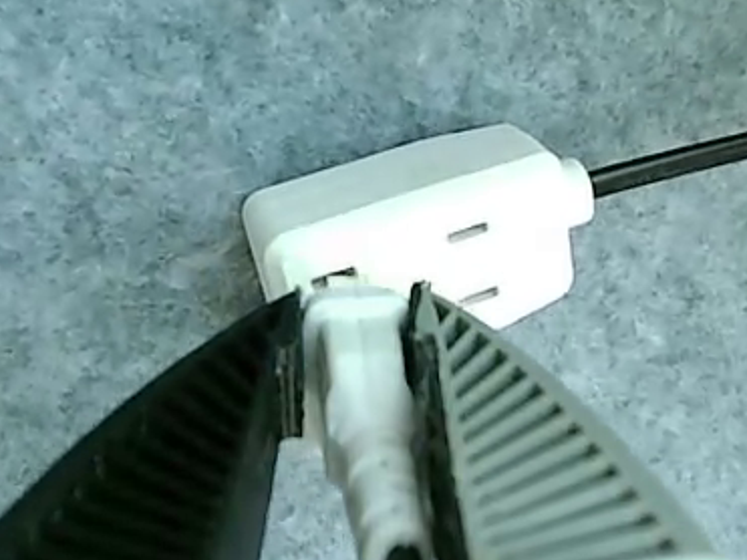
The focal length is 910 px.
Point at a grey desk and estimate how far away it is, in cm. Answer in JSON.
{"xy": [35, 15], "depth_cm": 12.9}
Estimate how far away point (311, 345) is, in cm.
12.5
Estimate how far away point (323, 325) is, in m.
0.123
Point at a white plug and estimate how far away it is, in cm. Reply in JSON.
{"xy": [365, 407], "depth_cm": 11.2}
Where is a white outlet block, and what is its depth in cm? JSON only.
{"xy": [425, 218], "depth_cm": 13.7}
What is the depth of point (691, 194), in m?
0.175
